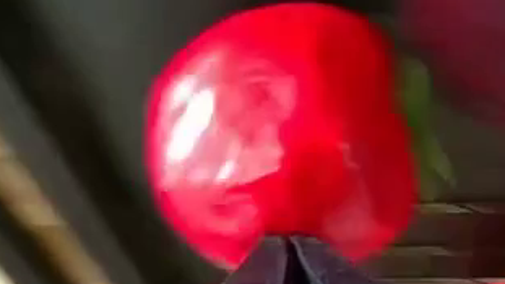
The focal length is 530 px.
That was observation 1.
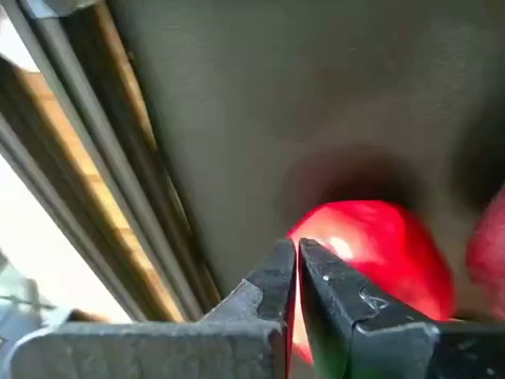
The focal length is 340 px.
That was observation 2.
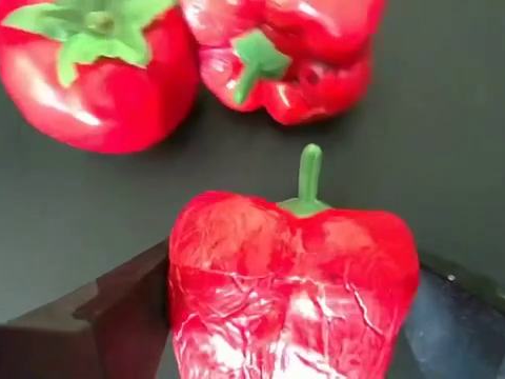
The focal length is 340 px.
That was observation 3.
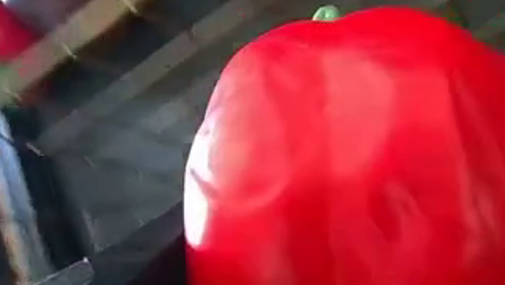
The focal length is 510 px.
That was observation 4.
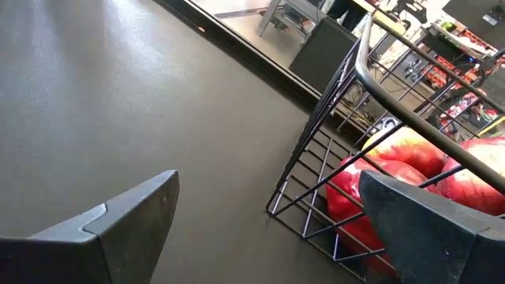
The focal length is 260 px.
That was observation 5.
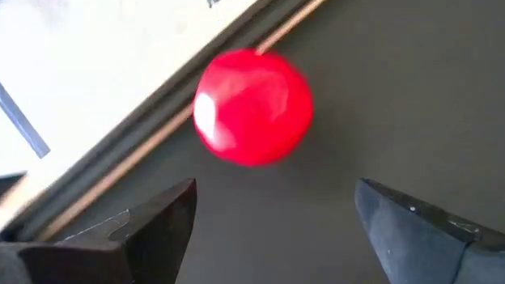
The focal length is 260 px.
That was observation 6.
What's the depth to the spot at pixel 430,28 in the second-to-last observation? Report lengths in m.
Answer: about 2.397 metres
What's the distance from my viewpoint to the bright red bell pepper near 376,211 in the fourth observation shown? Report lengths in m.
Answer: about 0.069 metres
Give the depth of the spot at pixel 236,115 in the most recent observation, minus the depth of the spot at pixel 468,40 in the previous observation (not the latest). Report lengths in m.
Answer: -2.168 metres
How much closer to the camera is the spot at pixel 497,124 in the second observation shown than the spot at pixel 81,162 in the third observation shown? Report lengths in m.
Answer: 0.045 metres
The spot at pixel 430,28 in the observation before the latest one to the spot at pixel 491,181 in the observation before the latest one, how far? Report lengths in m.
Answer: about 3.001 metres
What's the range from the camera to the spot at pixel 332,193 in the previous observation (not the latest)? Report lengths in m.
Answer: about 0.202 metres
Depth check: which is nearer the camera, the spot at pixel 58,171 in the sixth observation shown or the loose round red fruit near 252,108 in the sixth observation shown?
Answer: the loose round red fruit near 252,108 in the sixth observation shown
